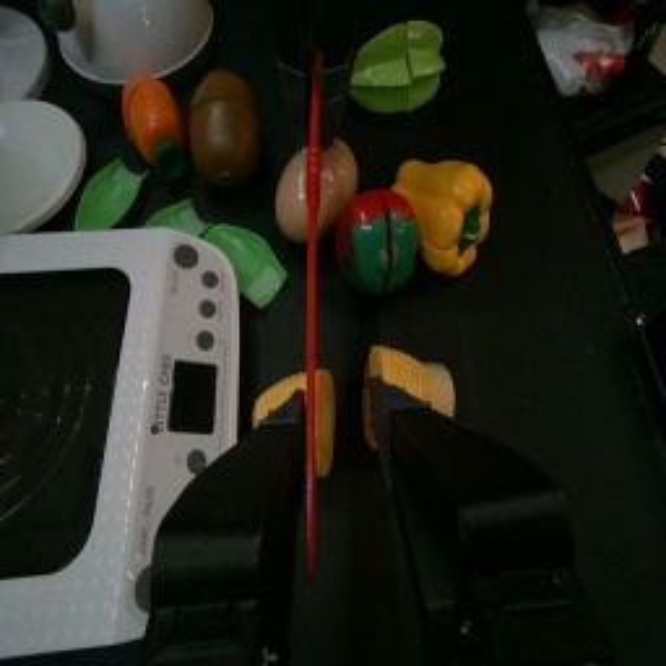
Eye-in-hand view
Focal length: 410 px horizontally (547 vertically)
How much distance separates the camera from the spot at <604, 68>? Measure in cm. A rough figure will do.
About 43 centimeters.
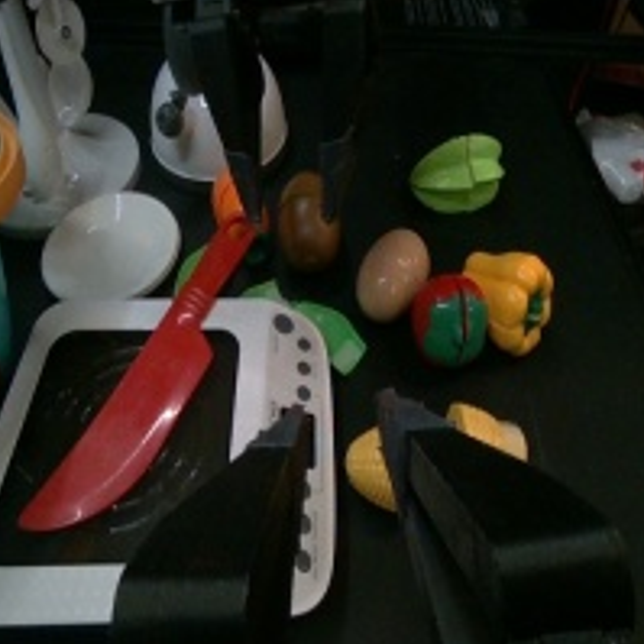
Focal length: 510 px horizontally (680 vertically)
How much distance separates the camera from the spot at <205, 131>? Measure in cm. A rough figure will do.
About 45 centimeters.
